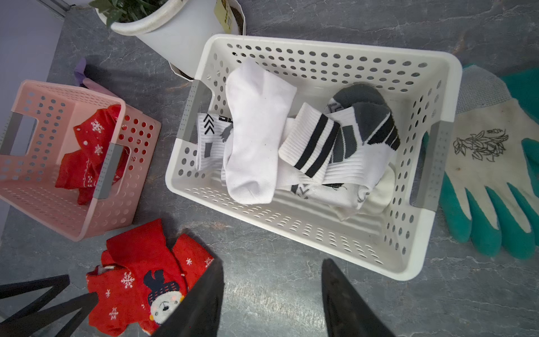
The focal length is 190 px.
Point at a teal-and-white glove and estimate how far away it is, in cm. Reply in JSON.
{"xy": [490, 163], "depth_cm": 20.7}
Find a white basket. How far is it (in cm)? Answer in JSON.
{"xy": [320, 52], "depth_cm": 22.5}
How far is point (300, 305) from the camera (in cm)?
26.2
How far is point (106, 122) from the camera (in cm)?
31.8
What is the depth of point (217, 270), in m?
0.087
